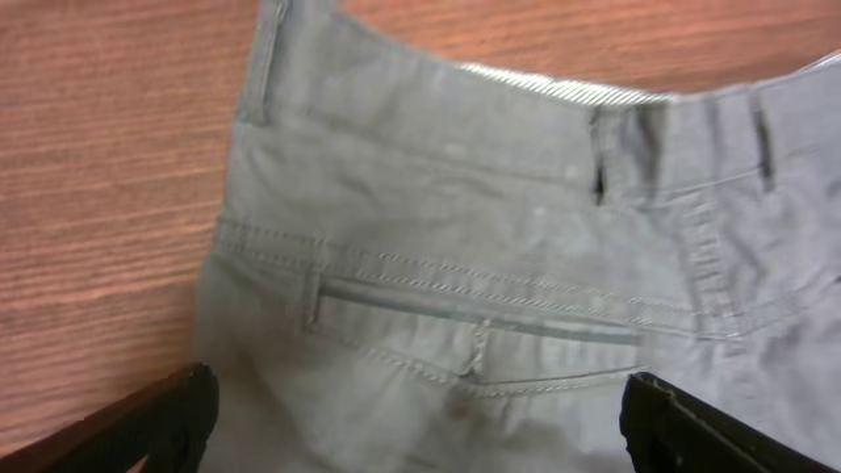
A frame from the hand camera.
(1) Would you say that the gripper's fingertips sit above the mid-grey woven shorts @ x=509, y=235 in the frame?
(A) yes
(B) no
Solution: B
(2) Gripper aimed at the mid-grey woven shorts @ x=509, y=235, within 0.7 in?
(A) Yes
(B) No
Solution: B
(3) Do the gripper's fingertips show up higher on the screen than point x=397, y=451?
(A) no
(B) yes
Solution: B
